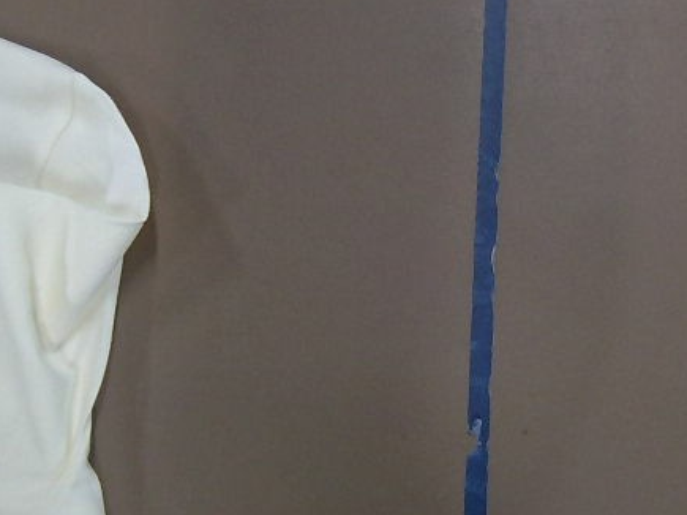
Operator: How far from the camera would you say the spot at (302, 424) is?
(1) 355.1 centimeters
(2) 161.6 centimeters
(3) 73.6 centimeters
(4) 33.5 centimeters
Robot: 4
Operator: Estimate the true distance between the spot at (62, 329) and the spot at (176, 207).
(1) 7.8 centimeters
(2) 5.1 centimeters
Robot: 1
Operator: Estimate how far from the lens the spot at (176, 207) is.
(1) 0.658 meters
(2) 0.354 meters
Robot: 2
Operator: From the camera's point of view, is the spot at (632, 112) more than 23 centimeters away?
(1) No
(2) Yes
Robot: 2
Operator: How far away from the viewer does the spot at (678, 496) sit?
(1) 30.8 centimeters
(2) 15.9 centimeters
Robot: 1
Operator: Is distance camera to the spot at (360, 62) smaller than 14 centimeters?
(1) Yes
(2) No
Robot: 2
